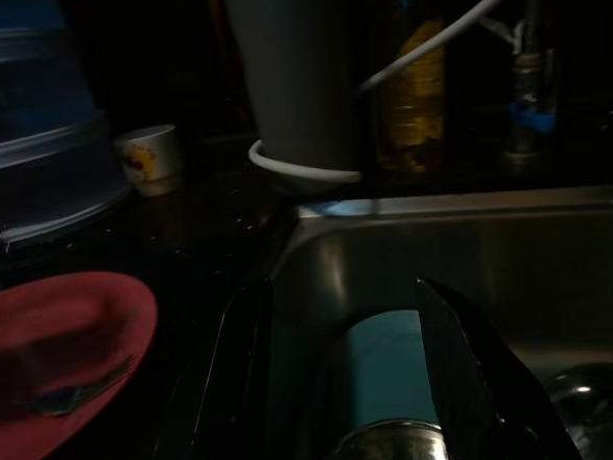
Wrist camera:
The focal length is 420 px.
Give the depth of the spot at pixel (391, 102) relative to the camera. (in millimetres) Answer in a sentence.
The depth of the spot at pixel (391, 102) is 473 mm.
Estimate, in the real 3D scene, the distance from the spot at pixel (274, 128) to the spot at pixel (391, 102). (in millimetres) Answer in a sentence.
The distance separating the spot at pixel (274, 128) and the spot at pixel (391, 102) is roughly 138 mm.
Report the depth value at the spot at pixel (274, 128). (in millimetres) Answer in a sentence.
The spot at pixel (274, 128) appears at a camera distance of 449 mm.
